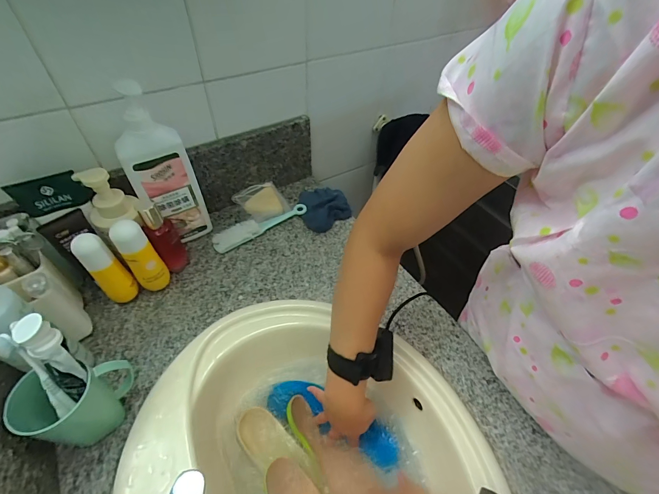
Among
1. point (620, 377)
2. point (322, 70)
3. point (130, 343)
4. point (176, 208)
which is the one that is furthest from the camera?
point (322, 70)

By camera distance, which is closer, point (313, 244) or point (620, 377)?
point (620, 377)

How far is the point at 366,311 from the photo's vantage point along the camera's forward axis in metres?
0.405

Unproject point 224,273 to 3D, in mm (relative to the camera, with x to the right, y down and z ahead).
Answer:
(-195, 49, 612)

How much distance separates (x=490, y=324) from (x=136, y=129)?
57.2cm

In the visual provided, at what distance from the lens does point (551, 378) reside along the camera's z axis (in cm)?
35.8

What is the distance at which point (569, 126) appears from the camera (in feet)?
0.680

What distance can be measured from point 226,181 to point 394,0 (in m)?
0.493

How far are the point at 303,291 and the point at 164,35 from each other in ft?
1.468

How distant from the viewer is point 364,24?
624 millimetres

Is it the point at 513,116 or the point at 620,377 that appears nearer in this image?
the point at 513,116

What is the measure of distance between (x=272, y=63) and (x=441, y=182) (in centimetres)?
43.0

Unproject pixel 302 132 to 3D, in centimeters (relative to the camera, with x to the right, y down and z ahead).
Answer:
(-5.8, -24.2, 69.7)

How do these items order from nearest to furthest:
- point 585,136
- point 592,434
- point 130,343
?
point 585,136 < point 592,434 < point 130,343

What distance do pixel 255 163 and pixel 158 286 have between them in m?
0.303

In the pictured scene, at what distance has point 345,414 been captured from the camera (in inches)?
17.16

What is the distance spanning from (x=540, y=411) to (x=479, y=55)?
402 millimetres

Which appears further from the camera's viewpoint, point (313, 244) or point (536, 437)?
point (313, 244)

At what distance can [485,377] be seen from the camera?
1.659 ft

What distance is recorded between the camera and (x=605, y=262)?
21.4 centimetres

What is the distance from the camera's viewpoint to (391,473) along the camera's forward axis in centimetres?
49.1

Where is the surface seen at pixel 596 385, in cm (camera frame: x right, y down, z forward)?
(25.7, 13.3, 31.6)

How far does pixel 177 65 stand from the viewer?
55.2cm
